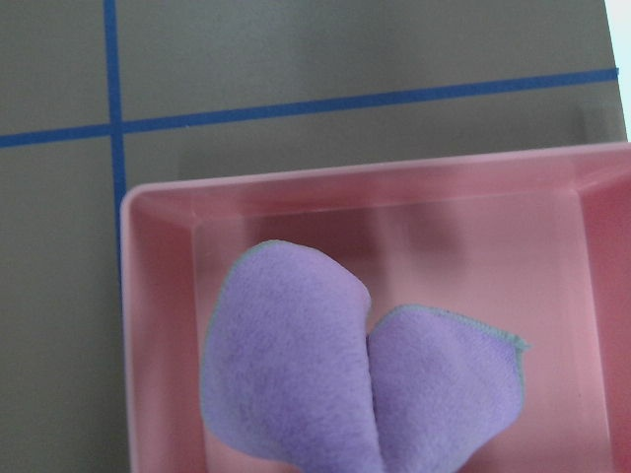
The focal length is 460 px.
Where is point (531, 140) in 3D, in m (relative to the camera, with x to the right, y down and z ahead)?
(0.172, -0.076, 0.364)

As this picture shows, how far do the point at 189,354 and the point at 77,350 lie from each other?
9.8 cm

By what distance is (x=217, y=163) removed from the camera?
14.41 inches

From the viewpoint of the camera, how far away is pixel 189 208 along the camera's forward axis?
12.31 inches

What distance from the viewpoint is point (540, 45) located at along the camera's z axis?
370 millimetres

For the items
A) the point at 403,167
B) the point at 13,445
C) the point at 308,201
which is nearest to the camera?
the point at 403,167

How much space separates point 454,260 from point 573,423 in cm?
15.1

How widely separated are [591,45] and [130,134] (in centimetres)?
38.1

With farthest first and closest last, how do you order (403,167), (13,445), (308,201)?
(13,445), (308,201), (403,167)

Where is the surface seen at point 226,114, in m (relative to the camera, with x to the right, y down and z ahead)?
(-0.073, -0.097, 0.369)

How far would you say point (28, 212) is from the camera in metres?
0.366

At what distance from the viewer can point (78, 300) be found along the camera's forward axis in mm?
360

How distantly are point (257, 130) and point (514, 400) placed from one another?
26.4 cm

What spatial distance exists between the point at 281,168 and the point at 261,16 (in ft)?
0.419

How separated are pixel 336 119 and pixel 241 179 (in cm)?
13.8

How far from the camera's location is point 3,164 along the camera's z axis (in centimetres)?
36.8

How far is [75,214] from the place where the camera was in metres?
0.365

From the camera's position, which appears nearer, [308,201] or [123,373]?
[308,201]

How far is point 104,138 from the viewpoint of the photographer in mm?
369

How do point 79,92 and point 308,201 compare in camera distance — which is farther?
point 79,92

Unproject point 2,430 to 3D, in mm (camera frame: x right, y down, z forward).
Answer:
(-246, 153, 354)

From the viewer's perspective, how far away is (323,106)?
0.368 metres

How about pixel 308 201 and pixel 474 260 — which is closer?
pixel 308 201
